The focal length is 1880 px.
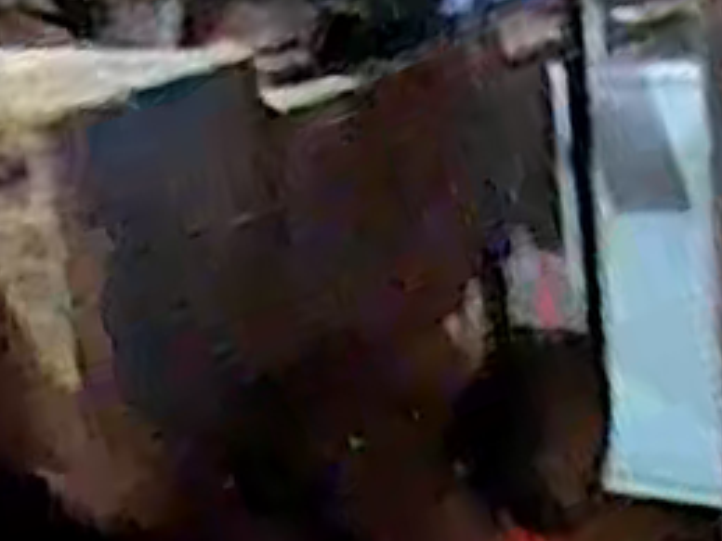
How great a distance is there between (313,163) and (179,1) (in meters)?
0.110

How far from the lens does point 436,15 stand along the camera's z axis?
81.5cm

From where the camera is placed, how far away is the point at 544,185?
0.897m

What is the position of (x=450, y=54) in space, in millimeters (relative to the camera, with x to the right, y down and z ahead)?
(39, -94, 823)

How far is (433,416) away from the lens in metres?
0.907

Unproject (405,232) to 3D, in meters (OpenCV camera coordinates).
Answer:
(0.020, -0.017, 0.850)

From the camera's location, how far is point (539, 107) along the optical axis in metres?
0.874

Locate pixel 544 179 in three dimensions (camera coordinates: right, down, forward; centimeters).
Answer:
(8.7, -4.3, 89.6)

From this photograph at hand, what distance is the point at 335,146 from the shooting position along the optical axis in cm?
82.2

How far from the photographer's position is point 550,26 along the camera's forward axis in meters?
0.869

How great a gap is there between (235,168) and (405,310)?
0.115 meters

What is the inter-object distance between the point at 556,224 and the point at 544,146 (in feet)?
0.171

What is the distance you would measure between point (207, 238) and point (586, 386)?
0.722 ft

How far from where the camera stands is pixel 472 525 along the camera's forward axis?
3.020 feet

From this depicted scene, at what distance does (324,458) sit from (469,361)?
0.282 feet

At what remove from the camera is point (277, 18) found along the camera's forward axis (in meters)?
0.842

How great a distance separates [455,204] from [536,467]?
0.486ft

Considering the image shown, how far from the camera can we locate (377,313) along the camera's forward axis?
86.3 centimetres
